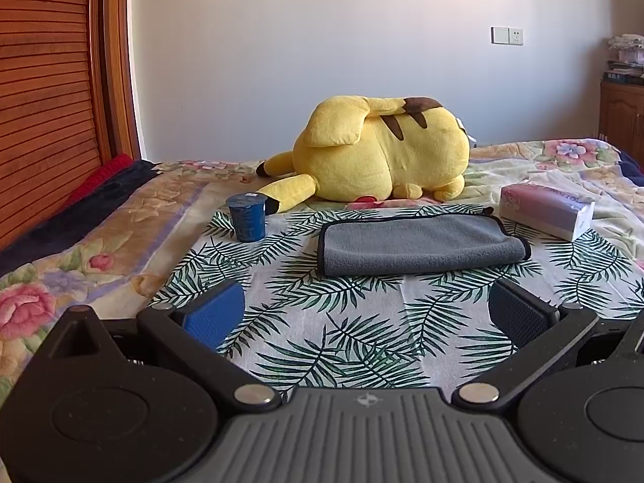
The depth at the yellow plush toy is 75.3 cm.
The longest visible dimension of the blue cup is 7.8 cm.
Taking depth into account, the blue cup at (244, 208) and the grey towel at (443, 242) are 30.0 cm apart.
